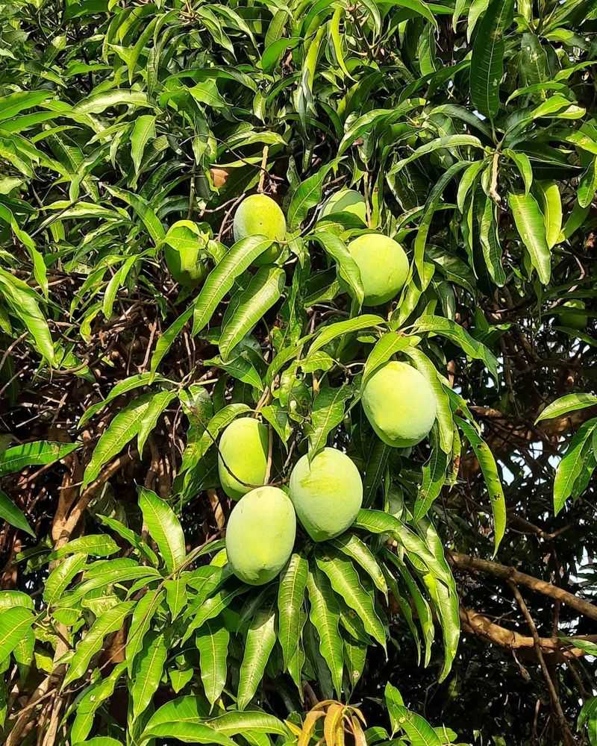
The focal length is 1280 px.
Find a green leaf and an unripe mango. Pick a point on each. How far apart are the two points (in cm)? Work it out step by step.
Green leaf: pixel (442, 595), depth ≈ 154.5 cm
Unripe mango: pixel (260, 535), depth ≈ 139.1 cm
Gap across the image ≈ 23.4 cm
Depth gap = 154.5 − 139.1 = 15.4 cm
Distance = √(gap across the image² + depth gap²) = √(23.4² + 15.4²) = 28.0 cm
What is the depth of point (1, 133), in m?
1.56
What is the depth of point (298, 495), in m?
1.43
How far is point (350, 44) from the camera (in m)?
1.74
